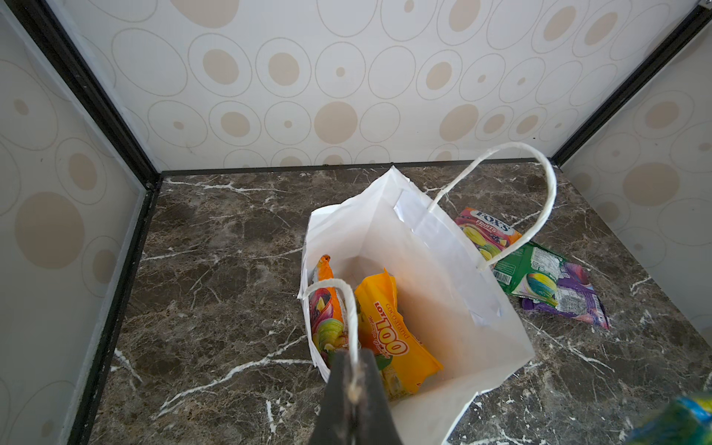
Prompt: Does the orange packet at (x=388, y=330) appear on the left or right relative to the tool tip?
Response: Right, no doubt.

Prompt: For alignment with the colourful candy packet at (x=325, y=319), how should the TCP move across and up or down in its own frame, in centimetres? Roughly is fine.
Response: It's 3cm left and 16cm down in the gripper's frame.

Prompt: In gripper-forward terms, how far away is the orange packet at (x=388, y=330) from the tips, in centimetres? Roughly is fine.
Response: Close to 16cm.

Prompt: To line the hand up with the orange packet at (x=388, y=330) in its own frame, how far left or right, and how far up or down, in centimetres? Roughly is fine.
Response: The sideways and vertical offset from the gripper's axis to the orange packet at (x=388, y=330) is 5cm right and 17cm down.

